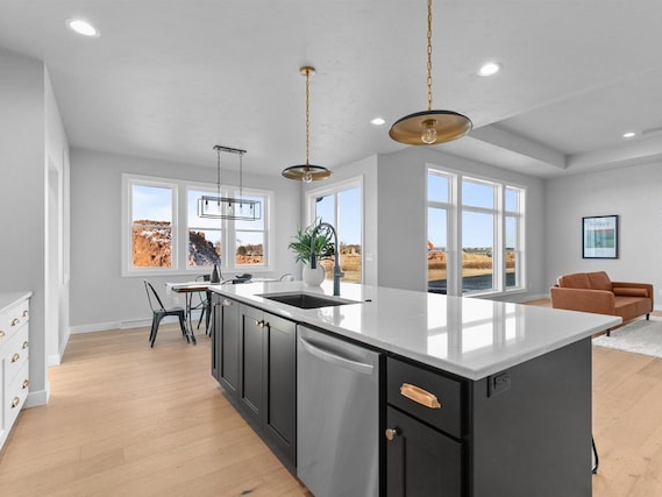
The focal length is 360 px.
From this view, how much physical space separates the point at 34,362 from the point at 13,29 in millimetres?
2383

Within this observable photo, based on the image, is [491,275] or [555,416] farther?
[491,275]

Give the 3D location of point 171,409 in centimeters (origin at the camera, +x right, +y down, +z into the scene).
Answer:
(-120, 121, 274)

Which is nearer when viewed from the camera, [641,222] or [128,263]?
[128,263]

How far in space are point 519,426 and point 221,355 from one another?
7.53 ft

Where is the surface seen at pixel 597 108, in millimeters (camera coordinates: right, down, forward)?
(3578, -1873, 4660)

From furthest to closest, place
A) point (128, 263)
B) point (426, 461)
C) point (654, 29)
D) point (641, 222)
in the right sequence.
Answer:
1. point (641, 222)
2. point (128, 263)
3. point (654, 29)
4. point (426, 461)

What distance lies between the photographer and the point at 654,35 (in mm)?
2411

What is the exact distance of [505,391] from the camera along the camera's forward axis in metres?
1.06

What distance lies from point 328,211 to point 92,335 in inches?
166

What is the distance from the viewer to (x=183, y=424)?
2503mm

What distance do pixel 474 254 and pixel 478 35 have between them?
5.07 meters

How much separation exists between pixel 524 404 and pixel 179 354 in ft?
12.8

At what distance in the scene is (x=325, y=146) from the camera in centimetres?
521

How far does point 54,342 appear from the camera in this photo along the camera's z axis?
380 centimetres

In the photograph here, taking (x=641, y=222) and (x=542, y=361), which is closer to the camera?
(x=542, y=361)

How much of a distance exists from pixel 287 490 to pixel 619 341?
455 cm

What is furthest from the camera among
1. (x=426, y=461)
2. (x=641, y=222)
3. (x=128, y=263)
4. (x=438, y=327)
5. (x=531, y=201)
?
(x=531, y=201)

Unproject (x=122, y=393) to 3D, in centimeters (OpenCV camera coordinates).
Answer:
(-173, 121, 304)

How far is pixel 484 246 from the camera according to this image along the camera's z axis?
7200mm

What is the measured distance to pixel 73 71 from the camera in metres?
3.05

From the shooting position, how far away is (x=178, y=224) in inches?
240

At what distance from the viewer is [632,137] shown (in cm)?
589
